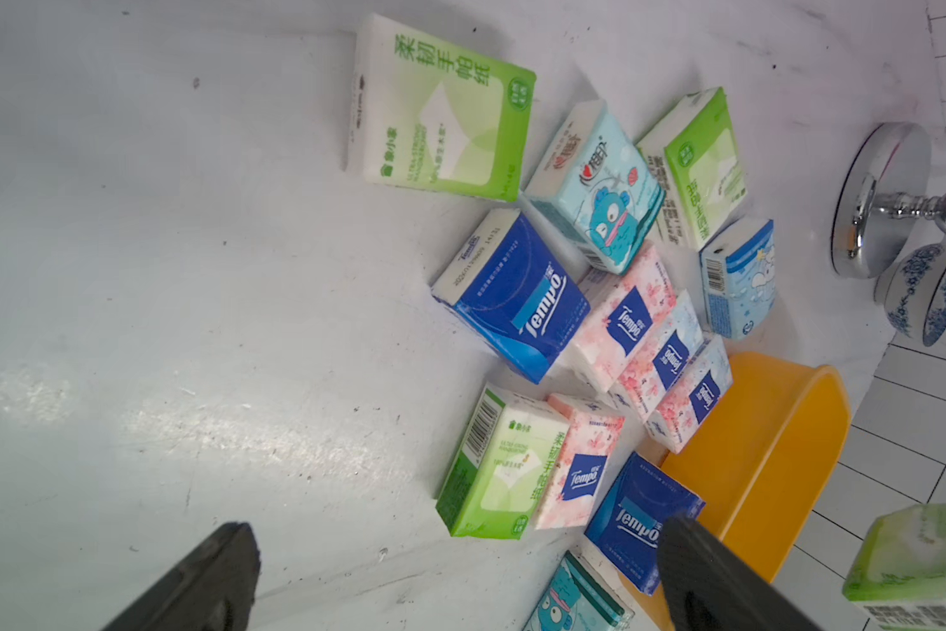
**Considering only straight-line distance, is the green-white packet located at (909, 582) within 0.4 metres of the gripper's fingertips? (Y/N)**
Y

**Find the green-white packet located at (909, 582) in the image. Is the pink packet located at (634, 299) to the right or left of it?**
left

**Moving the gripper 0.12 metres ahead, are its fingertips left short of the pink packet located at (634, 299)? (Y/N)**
Y

